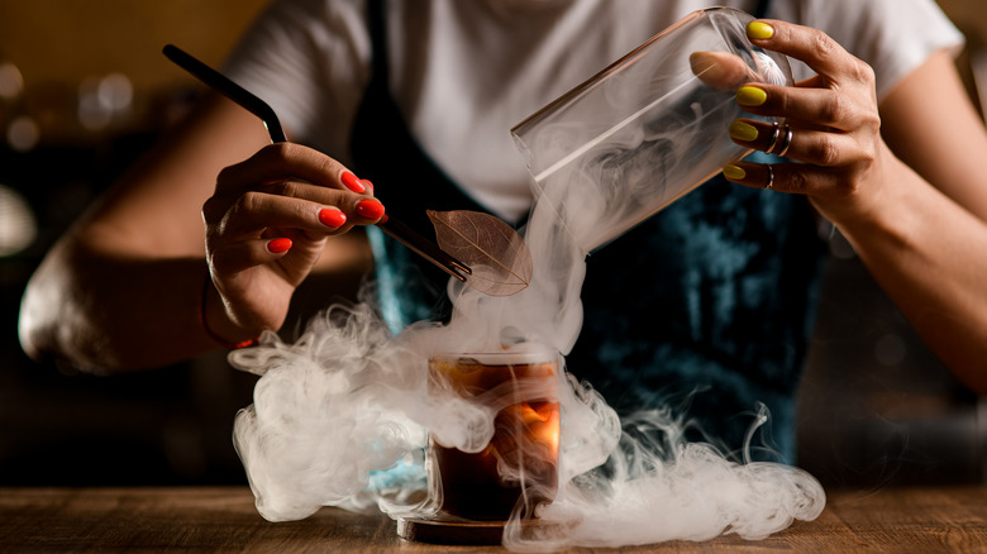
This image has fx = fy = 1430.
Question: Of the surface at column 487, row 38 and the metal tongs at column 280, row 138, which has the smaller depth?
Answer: The metal tongs at column 280, row 138

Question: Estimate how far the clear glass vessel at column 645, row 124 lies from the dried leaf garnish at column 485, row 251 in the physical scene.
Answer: Approximately 0.128 meters

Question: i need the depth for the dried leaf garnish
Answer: Approximately 0.899 meters

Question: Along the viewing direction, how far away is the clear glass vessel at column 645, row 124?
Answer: Approximately 0.862 meters

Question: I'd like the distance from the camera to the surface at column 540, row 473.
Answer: Approximately 0.886 meters

